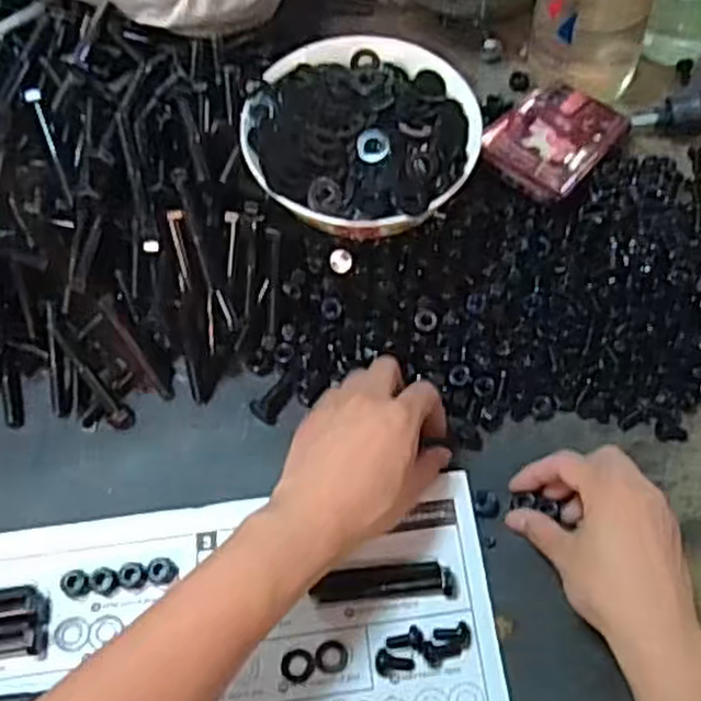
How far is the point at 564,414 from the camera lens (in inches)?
20.74

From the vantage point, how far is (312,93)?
0.497 metres

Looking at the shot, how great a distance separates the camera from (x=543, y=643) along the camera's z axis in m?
0.452

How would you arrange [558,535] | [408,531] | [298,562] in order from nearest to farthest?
[298,562]
[558,535]
[408,531]

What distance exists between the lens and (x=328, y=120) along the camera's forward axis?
486mm

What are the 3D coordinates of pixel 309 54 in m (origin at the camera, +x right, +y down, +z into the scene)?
(-0.023, -0.184, 0.518)

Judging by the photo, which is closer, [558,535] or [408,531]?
[558,535]

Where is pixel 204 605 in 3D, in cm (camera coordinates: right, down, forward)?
(-6.6, 11.8, 36.4)

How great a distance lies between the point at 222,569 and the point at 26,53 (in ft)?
1.223

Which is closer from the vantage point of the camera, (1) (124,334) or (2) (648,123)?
(1) (124,334)

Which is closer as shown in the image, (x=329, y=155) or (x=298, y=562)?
(x=298, y=562)

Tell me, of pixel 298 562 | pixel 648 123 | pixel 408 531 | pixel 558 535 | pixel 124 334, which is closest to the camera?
pixel 298 562

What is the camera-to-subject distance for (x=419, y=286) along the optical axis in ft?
1.736

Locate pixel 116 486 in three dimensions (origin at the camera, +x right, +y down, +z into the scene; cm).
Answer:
(-15.1, 9.1, 52.9)

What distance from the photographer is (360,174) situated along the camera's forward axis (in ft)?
1.537

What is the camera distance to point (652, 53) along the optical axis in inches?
27.85

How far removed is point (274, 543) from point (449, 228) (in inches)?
9.60

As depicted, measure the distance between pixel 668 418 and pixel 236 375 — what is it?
300mm

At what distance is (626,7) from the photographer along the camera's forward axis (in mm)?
633

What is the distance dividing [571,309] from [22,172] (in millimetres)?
363

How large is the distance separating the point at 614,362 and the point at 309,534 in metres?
0.245

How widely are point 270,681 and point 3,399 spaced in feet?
0.893

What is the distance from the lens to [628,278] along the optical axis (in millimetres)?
515
